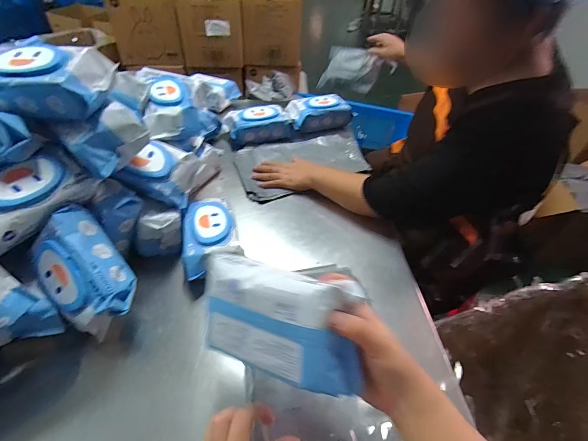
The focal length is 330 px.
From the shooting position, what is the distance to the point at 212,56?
186.7 centimetres

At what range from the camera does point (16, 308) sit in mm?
439

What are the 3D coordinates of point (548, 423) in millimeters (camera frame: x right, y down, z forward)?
(704, 561, 901)

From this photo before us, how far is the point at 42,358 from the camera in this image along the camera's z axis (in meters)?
0.50

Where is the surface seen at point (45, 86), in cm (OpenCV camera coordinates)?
(-34.3, -18.4, 44.9)

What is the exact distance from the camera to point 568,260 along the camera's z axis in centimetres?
156.0

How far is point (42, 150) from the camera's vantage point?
509 mm

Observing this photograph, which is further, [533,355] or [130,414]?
[533,355]

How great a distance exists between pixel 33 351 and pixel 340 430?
1.545ft

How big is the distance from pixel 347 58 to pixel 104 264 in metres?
0.94

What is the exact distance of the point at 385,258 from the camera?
65.4 cm

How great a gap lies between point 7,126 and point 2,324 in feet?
0.86

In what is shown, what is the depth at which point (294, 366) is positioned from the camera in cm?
29.3

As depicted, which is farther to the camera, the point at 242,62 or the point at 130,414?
the point at 242,62

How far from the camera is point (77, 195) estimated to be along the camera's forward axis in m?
0.51

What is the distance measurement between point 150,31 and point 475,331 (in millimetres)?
2002

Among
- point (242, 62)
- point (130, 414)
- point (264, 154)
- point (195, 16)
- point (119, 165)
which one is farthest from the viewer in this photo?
point (242, 62)

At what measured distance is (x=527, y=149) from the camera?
2.076 feet

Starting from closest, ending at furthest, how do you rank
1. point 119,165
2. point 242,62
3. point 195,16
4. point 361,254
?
point 119,165 → point 361,254 → point 195,16 → point 242,62

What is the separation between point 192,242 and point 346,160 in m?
0.47

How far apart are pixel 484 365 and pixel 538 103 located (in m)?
0.83

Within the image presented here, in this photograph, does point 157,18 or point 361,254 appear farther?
point 157,18

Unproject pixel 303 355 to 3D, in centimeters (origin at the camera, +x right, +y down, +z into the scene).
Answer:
(0.8, 12.0, 28.9)
